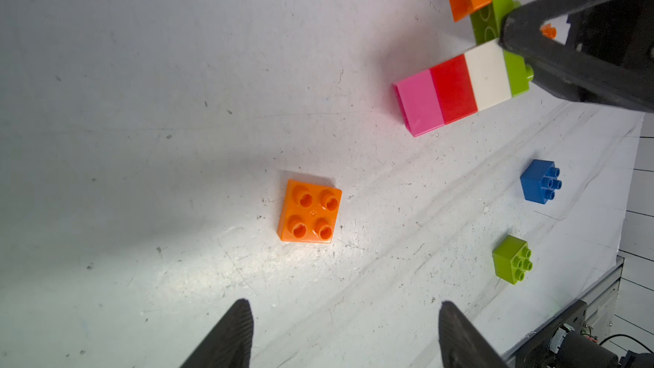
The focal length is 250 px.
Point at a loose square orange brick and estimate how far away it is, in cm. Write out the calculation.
Pixel: (309, 211)
Endpoints: (303, 242), (315, 184)
Span in pixels = sqrt((315 - 303)^2 + (242 - 184)^2) = 59 px
True span: about 3.2 cm
Depth = focal length * true span / span in pixels = 250 * 3.2 / 59 = 13.6 cm
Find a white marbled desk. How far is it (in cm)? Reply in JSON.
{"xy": [130, 138], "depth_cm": 10.8}
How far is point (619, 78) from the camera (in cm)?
11.9
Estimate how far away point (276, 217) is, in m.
0.145
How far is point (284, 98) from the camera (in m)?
0.137
